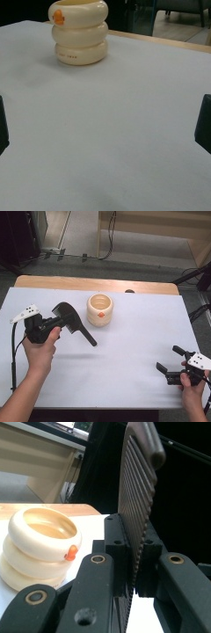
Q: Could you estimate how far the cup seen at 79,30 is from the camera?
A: Close to 30.8 cm.
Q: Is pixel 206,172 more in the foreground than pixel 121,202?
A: No
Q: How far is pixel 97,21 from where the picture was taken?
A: That's 31.0 cm.
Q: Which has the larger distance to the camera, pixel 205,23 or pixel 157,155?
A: Looks like pixel 205,23.
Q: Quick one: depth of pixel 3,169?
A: Depth: 16.8 cm.
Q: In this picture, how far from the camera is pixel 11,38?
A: The camera is 48.8 cm from pixel 11,38.
